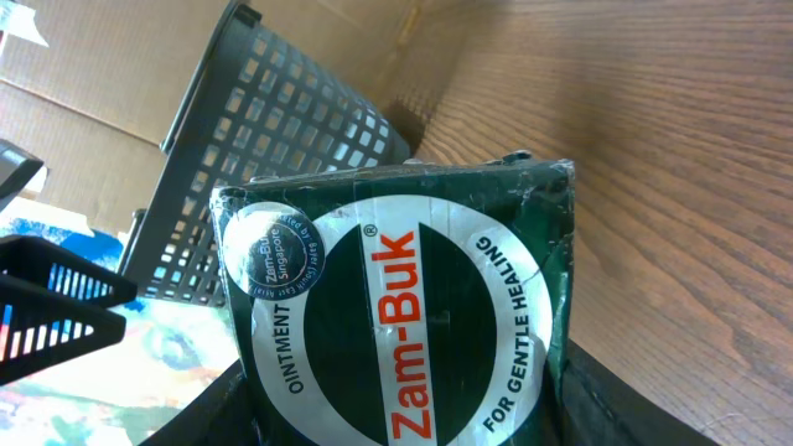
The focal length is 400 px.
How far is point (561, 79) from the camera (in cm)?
35.4
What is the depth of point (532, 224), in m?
0.07
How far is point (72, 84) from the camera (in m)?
0.70
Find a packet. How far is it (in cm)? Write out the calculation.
Pixel: (398, 265)
Edge pixels: (229, 307), (569, 301)
Apparent size = √((569 - 229)² + (307 - 301)²) = 340 px
Real size ≈ 6.1 cm
Distance from the camera = focal length · real size / apparent size = 400 · 6.1 / 340 = 7.2 cm
